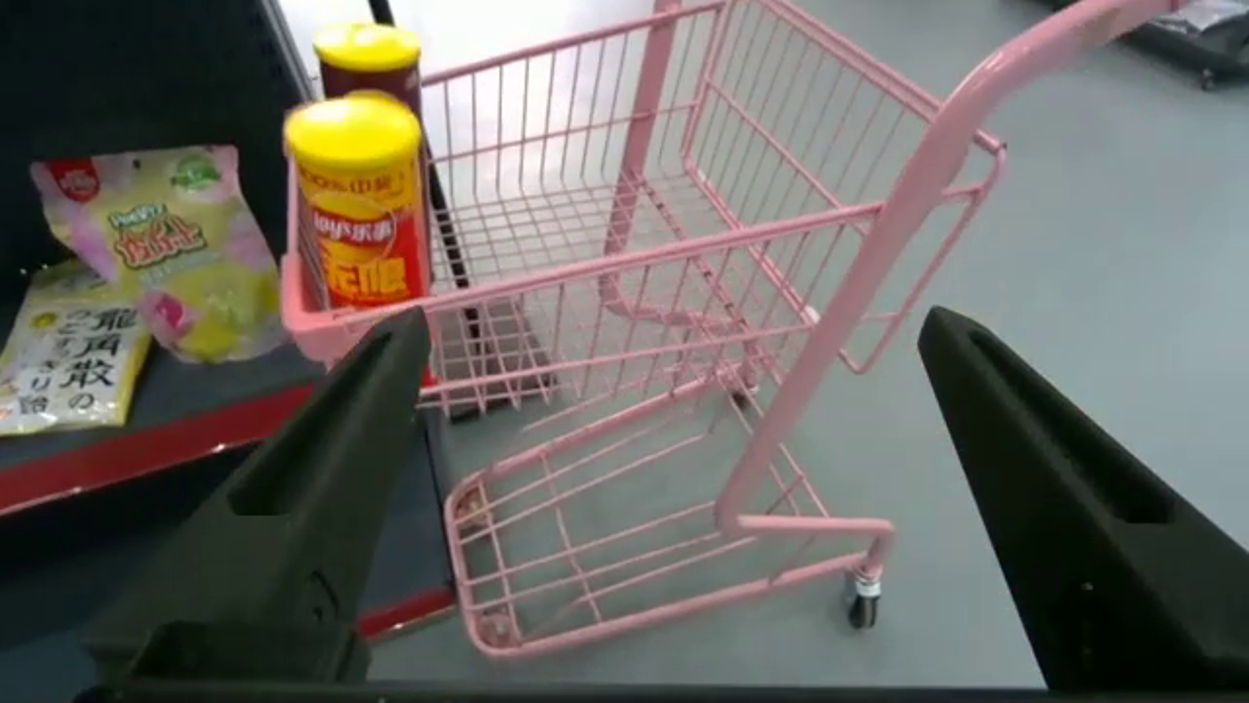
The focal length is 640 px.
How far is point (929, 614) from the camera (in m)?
0.962
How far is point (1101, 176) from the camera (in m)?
1.775
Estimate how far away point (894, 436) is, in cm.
117.6
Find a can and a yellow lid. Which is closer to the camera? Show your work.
Can: pixel (354, 133), depth ≈ 32.6 cm
Yellow lid: pixel (358, 47), depth ≈ 42.1 cm
Compare the depths: 32.6 < 42.1
Closer to the camera: can
